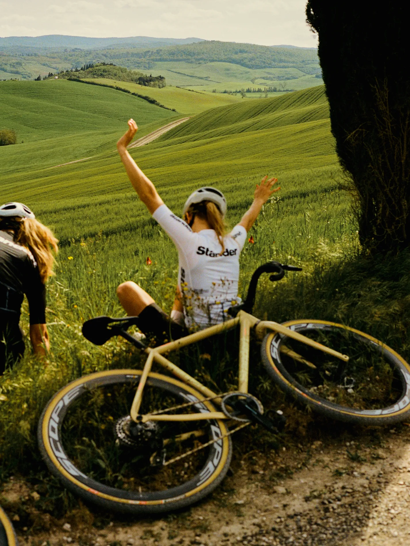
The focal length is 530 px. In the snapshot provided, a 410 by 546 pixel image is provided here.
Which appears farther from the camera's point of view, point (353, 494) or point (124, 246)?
point (124, 246)

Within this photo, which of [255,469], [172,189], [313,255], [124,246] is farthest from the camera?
[172,189]

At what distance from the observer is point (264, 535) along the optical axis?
2.88m

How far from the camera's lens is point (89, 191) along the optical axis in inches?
1264

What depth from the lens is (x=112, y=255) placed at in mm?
11000

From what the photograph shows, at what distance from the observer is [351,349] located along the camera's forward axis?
4.61 m

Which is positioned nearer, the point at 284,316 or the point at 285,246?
the point at 284,316

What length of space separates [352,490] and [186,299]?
5.92 feet

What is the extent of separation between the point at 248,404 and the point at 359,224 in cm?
385

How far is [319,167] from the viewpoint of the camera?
25.1 meters

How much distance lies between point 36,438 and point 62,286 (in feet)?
10.9

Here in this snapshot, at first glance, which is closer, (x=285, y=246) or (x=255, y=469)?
(x=255, y=469)

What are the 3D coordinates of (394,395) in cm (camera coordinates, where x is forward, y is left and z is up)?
(427, -151, -98)

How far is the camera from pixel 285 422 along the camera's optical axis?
366 cm

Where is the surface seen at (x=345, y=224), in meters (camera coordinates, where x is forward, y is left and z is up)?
(9.27, -2.43, 0.85)

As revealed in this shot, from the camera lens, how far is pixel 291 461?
356cm

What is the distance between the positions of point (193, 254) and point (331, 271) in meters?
2.46

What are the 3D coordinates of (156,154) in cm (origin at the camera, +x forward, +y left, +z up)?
(4947, 450, 1100)

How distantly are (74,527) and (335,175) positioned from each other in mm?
19402

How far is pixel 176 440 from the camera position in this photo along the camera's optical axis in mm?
3430

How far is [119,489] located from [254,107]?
70.7 metres

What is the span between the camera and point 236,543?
9.20ft

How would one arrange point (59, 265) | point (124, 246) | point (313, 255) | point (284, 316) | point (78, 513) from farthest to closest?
point (124, 246) → point (59, 265) → point (313, 255) → point (284, 316) → point (78, 513)
